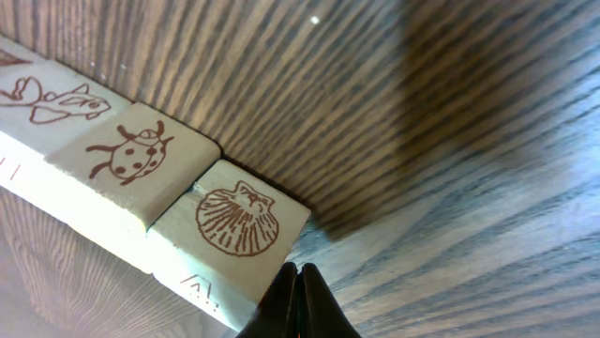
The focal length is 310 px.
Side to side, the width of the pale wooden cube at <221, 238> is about 1.2 inches.
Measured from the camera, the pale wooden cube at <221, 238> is 3.0 inches away.
